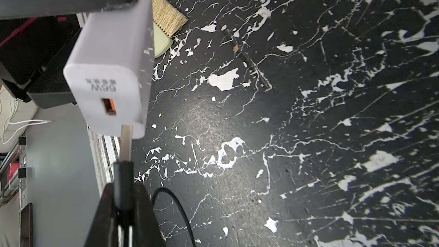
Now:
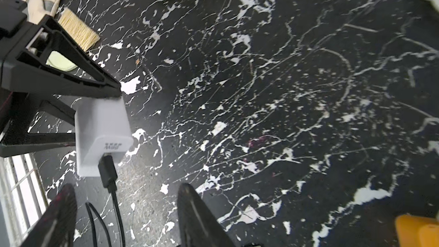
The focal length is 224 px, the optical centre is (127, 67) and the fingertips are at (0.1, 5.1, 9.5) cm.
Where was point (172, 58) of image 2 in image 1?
[291, 43]
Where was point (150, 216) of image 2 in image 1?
out of view
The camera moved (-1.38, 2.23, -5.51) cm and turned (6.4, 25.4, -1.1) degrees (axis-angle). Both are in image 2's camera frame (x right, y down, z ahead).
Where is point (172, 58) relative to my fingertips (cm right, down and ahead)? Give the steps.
In image 1: (291, 43)
Lens distortion: small, but non-square pixels can throw off triangulation
Estimated depth ~ 34.6 cm
Right of the camera = (x - centre x) * depth / focal length = (172 - 127) * 34.6 / 224 = 7.0 cm
Down from the camera = (y - centre y) * depth / focal length = (58 - 67) * 34.6 / 224 = -1.4 cm
Offset = (right, down, depth) - fingertips = (7.0, -1.4, 34.6) - (0.1, 5.1, 9.5) = (6.9, -6.5, 25.1) cm
Between the fingers? no
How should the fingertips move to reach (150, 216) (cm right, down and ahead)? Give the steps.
In image 1: out of view, so can't triangulate
Estimated depth ~ 29.7 cm
Right of the camera ~ 3.1 cm
Down from the camera ~ 18.4 cm
Offset = (right, down, depth) - fingertips = (3.1, 18.4, 29.7) - (0.1, 5.1, 9.5) = (3.0, 13.3, 20.2) cm
Between the fingers? no
